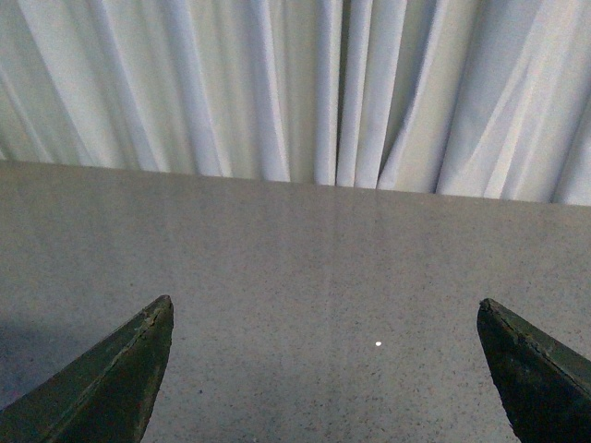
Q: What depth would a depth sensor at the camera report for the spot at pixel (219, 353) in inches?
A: 14.8
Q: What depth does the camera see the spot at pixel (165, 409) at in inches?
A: 12.8
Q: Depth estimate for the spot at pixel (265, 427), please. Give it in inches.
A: 12.2
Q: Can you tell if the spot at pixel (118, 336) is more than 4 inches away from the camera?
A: no
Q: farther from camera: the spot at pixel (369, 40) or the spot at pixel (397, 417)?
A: spot at pixel (369, 40)
